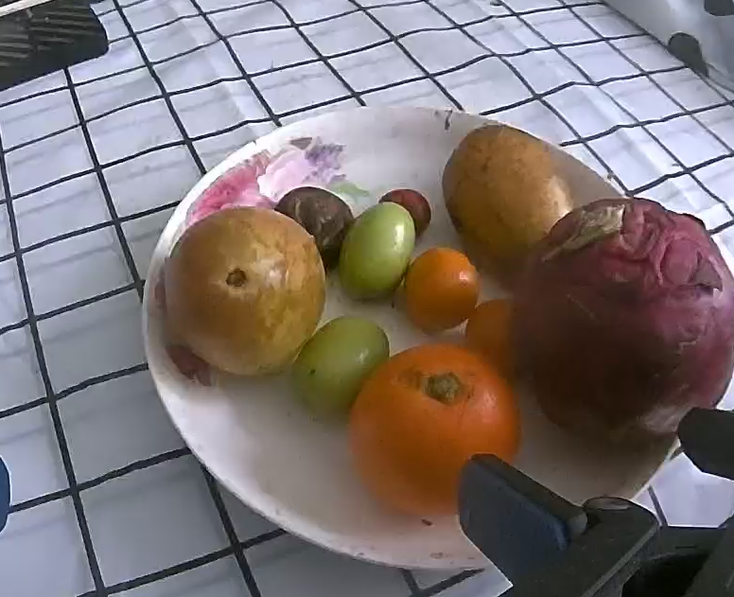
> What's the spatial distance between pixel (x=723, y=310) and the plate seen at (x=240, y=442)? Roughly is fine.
155 millimetres
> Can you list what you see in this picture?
plate, dragon fruit, orange fruits, green oval fruits, brownish-yellow fruits, small dark fruits, checked cloth, black gripper
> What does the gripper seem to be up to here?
Probably picking up or placing fruit
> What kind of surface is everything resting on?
It is resting on a white cloth with a grid of dark lines.
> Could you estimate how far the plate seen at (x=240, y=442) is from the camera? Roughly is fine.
221 millimetres
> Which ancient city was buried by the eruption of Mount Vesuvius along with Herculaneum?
Pompeii was buried by the eruption in 79 AD.
